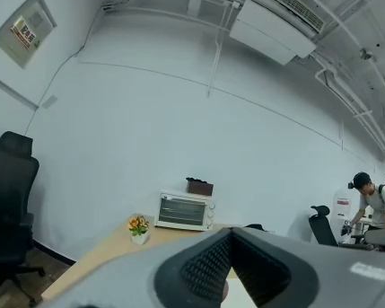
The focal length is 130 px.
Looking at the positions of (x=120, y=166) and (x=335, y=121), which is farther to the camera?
(x=335, y=121)

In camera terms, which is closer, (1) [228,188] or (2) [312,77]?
(1) [228,188]

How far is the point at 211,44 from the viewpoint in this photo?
1497mm

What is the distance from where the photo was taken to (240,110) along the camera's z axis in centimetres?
137.8

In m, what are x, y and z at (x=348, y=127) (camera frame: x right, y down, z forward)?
(3.130, -0.628, 1.621)

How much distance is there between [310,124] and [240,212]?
5.390 ft

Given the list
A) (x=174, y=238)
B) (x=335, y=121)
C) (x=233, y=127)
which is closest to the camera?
(x=174, y=238)

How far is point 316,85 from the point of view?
1649 millimetres

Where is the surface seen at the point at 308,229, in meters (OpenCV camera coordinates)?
(1.489, 1.018, 1.215)

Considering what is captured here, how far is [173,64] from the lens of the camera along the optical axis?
139.4cm

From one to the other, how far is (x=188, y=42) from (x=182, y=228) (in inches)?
78.17

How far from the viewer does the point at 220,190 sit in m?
1.22

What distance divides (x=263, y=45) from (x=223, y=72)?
2.065 feet

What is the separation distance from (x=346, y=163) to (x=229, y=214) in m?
2.45

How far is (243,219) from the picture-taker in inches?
46.86

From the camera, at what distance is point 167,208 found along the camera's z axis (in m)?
0.92

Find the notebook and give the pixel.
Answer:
(240,307)

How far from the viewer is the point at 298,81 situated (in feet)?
5.20
